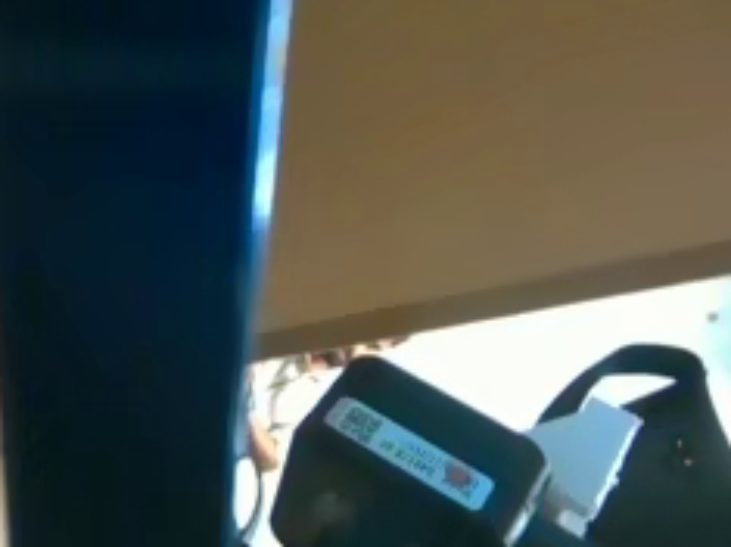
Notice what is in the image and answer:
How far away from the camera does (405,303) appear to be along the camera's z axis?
1035mm

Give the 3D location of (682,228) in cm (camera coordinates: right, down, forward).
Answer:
(28.3, -4.3, 101.2)

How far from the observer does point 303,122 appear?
921 mm

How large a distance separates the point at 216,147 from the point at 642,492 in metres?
0.242

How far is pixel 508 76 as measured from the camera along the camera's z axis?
915 mm

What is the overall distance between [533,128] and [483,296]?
17.9 cm

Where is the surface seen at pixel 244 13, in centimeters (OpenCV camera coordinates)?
(-0.6, -1.2, 4.7)

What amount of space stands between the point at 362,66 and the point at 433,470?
74.0 centimetres

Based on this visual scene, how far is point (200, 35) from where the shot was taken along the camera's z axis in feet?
0.155

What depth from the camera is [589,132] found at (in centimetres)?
95.1

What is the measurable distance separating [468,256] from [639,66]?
227 mm

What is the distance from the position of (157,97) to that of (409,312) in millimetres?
994

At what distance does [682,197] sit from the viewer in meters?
0.995

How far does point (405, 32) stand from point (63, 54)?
0.862 metres

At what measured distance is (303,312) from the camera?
1037 millimetres

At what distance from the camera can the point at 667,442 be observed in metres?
0.275

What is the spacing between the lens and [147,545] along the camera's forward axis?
0.060 metres

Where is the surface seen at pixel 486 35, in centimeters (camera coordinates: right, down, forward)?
(9.8, -20.3, 89.3)
